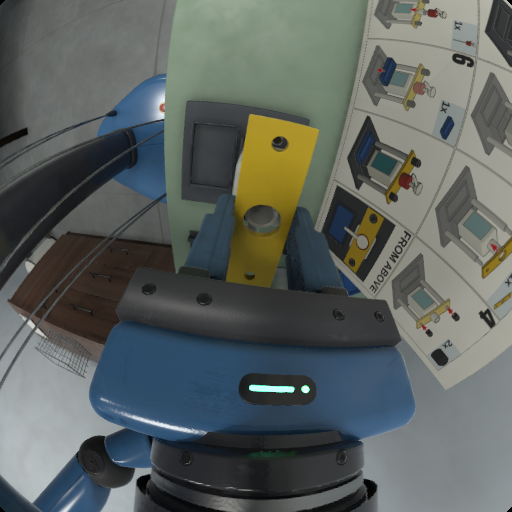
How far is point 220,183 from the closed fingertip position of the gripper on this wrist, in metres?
0.151

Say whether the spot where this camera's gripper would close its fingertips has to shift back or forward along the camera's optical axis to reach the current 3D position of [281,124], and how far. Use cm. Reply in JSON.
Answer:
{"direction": "back", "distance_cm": 4.8}

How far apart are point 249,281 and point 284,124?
0.415 feet

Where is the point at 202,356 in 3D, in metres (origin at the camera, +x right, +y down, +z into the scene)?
(-0.013, 0.024, 0.048)

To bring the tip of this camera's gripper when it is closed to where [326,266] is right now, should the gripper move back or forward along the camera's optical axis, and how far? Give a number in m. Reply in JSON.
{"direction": "back", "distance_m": 0.053}

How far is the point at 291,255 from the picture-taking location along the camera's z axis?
5.25 inches

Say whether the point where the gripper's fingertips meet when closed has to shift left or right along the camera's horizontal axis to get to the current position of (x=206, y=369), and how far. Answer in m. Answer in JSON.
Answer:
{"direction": "left", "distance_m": 0.016}

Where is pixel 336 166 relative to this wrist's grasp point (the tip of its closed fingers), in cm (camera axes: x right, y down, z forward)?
(10.1, -9.0, 10.3)

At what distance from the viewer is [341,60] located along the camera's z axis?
16.8cm

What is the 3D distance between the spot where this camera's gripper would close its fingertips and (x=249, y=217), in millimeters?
11

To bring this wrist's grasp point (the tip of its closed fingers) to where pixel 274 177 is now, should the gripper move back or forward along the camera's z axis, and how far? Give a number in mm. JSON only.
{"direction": "back", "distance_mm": 27}

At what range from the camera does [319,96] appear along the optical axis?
20.3cm

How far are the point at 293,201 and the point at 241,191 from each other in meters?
0.034

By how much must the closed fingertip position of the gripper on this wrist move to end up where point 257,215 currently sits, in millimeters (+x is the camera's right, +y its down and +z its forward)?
(-3, -5, 19)

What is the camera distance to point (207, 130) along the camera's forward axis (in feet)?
0.746

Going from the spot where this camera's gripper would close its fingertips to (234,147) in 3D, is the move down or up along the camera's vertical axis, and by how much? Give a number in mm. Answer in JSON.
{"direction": "up", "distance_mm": 103}

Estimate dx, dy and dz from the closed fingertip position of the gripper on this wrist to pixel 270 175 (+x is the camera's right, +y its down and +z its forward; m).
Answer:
(0.004, -0.021, -0.028)

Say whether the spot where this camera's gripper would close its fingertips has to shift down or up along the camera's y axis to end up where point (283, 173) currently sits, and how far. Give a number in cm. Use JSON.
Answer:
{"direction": "up", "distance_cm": 2.2}

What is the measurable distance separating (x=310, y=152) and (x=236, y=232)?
74mm

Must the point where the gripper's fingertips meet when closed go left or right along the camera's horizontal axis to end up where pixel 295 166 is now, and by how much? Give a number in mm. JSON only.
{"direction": "right", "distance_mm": 19}
